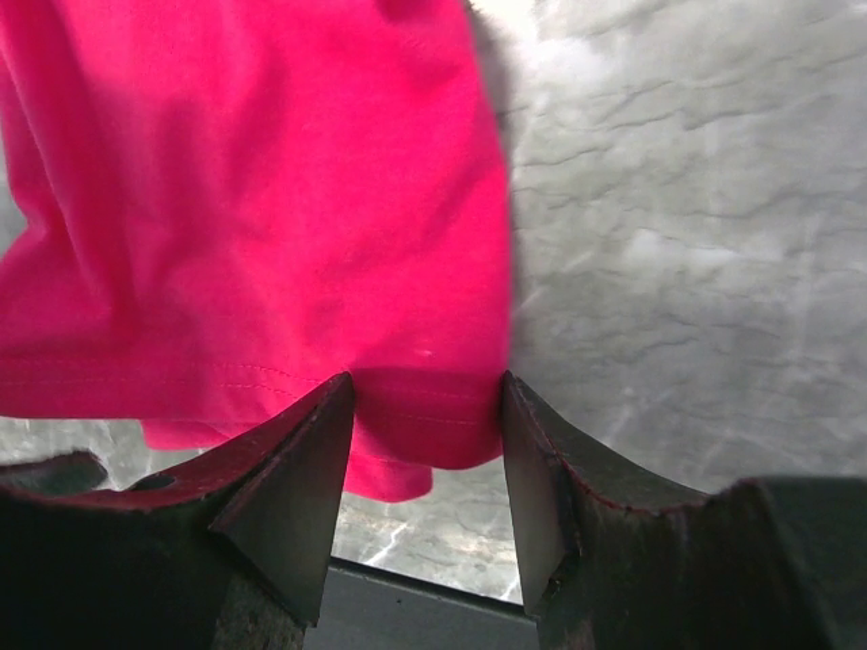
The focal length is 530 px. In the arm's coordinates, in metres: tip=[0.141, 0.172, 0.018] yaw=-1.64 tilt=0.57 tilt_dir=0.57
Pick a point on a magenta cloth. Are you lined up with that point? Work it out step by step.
Magenta cloth: at (258, 186)
Where the gripper would land: (425, 388)
Gap right in the picture ≈ -0.049 m
Gap up in the picture ≈ 0.053 m
Picture right, in the arm's axes = (cos(yaw), sin(yaw)) = (cos(-1.64), sin(-1.64)) = (-0.069, -0.998)
Picture up, in the arm's axes = (-sin(yaw), cos(yaw)) = (0.998, -0.069)
Move = gap right * picture right + gap up * picture up = -0.049 * (-0.069, -0.998) + 0.053 * (0.998, -0.069) = (0.056, 0.045) m
Goal = tip + move = (0.141, 0.172) + (0.056, 0.045) = (0.197, 0.217) m
Distance to move = sqrt(0.056^2 + 0.045^2) = 0.072 m
Lined up (within 0.02 m)? 0.072 >= 0.02, so no
